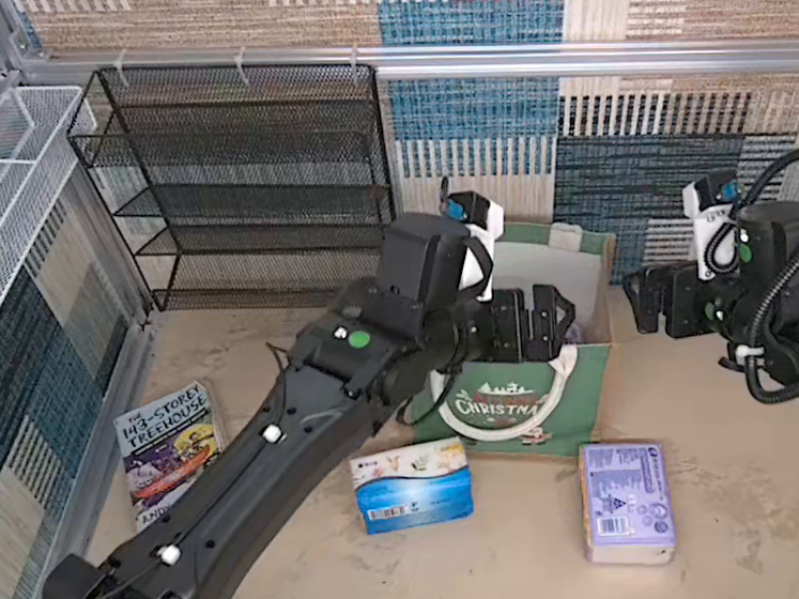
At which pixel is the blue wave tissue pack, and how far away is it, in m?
(418, 485), 0.922 m
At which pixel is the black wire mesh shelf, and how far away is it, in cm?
(210, 175), 111.0 cm
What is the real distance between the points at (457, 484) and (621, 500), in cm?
19.0
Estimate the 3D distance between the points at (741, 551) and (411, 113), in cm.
68.1
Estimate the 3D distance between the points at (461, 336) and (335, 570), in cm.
42.0
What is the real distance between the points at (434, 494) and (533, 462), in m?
0.168
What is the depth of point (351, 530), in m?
0.979
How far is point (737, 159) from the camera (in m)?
1.114
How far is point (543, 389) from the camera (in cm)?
90.9
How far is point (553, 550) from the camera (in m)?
0.964
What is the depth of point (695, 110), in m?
1.044
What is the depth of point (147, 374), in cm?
116.7
